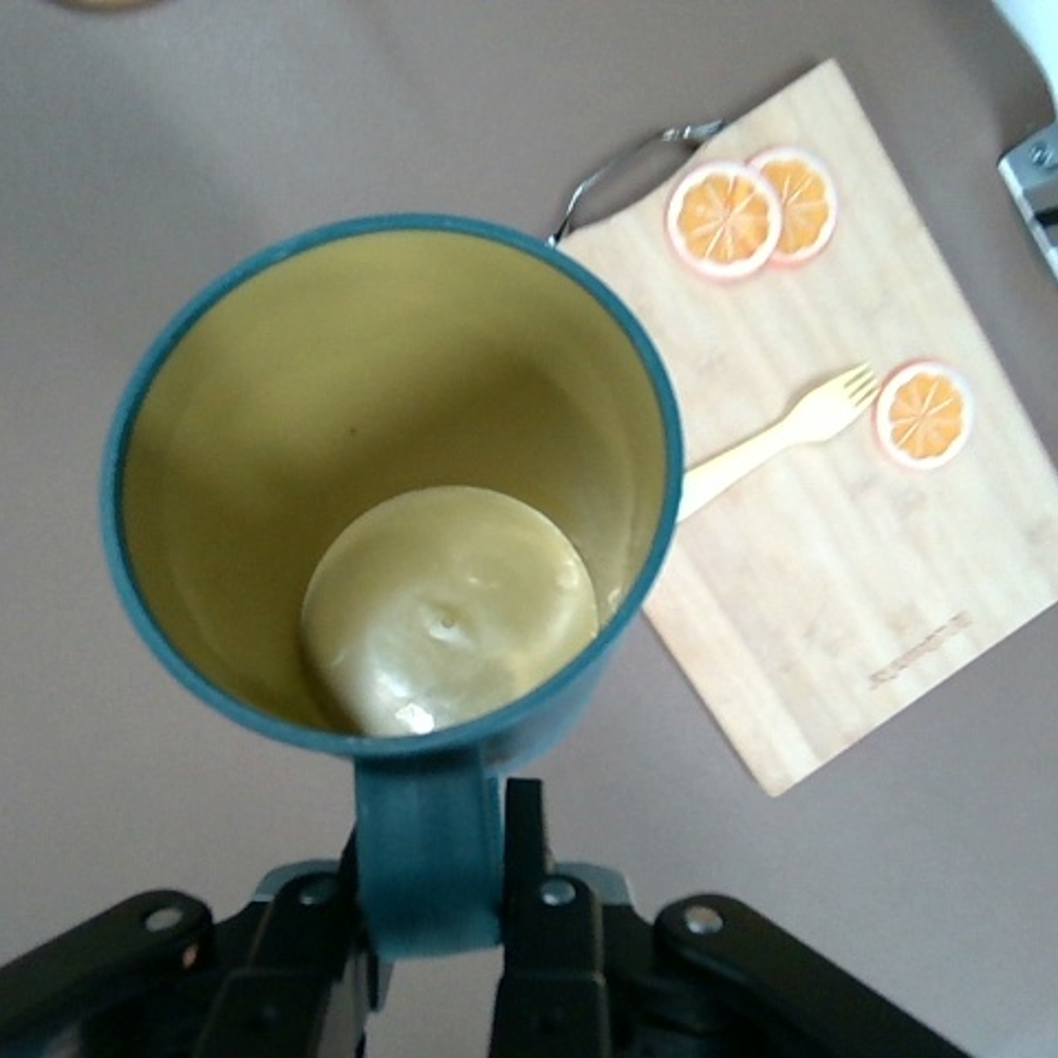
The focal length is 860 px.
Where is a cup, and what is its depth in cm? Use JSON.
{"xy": [378, 358], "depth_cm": 14.6}
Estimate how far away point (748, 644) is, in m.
0.48
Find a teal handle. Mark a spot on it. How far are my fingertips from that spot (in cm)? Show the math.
Where the fingertips would meet: pixel (456, 861), depth ~ 16.4 cm
Teal handle: pixel (426, 814), depth ~ 11.3 cm
Ahead = object depth - fingertip depth = 11.3 - 16.4 = -5.1 cm
Right of the fingertips ~ -0.1 cm
Down from the fingertips ~ -2.6 cm
Distance = sqrt(ahead**2 + right**2 + down**2) = sqrt((-5.1)**2 + (-0.1)**2 + (-2.6)**2) = 5.7 cm
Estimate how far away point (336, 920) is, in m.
0.11
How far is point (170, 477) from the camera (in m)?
0.13
